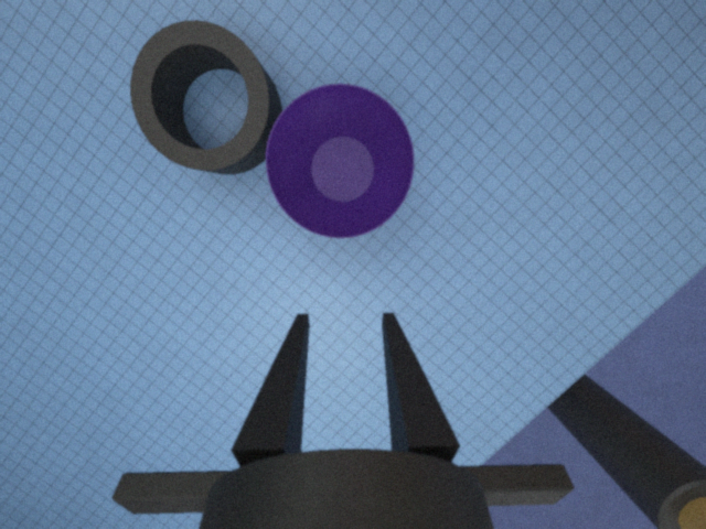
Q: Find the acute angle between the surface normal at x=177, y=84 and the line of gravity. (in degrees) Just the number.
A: 90
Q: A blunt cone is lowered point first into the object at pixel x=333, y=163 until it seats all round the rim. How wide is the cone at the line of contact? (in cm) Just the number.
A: 11.6
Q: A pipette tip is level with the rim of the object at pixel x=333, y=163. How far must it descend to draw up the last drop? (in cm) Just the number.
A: 4.7
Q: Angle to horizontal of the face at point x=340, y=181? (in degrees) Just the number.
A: 0
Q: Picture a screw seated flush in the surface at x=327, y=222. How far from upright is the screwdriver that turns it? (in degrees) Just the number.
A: 59
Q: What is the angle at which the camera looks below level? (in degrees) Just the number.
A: 79
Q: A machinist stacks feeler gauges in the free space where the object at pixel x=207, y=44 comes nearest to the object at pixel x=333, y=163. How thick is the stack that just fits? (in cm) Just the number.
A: 0.8
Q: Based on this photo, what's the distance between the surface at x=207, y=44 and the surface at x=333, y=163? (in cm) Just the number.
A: 13.0
